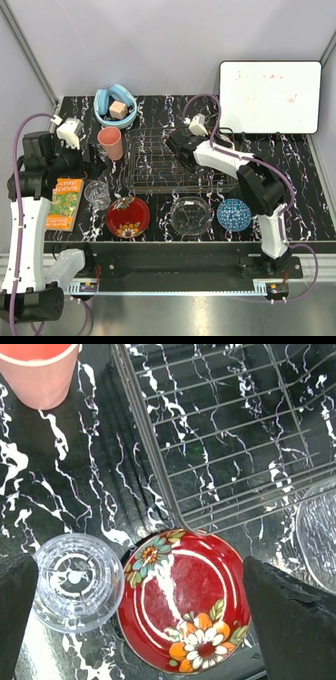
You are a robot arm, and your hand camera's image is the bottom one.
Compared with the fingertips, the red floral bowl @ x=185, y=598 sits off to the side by 4.6 cm to the right.
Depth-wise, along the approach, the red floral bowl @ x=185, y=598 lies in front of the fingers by 10.6 cm.
